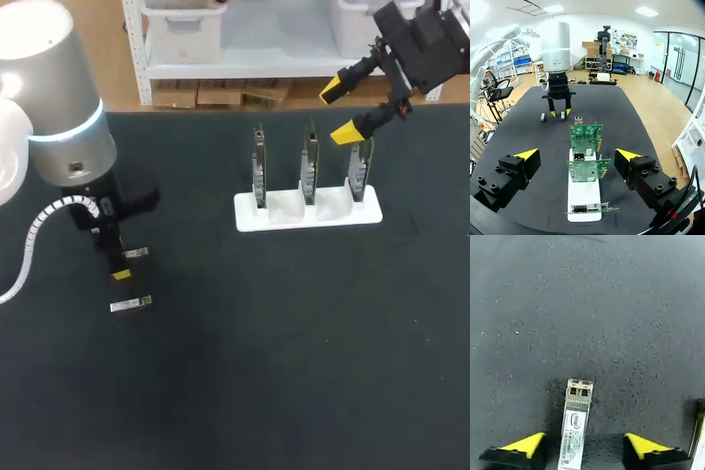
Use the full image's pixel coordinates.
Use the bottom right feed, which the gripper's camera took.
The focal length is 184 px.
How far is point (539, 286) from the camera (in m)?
0.114
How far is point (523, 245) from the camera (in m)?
0.118
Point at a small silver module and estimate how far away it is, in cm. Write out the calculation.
Pixel: (572, 436)
Edge pixels: (562, 424), (586, 427)
Span in pixels = √((586 − 562)² + (427 − 424)²) = 24 px
Real span ≈ 1.3 cm
Distance = focal length × real span / span in pixels = 184 × 1.3 / 24 = 10.0 cm
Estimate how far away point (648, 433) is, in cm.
10.8
